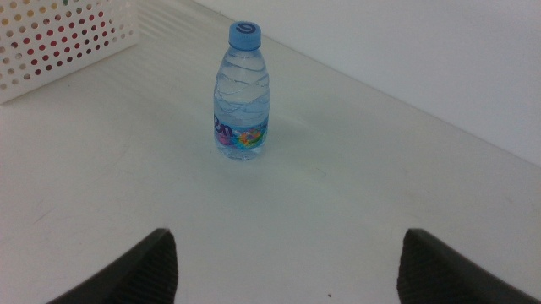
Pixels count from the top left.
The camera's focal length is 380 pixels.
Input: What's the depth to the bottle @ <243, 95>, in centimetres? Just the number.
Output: 40.8
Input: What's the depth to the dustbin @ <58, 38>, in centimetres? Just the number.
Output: 53.6
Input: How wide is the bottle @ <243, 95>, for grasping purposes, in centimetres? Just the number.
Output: 6.2
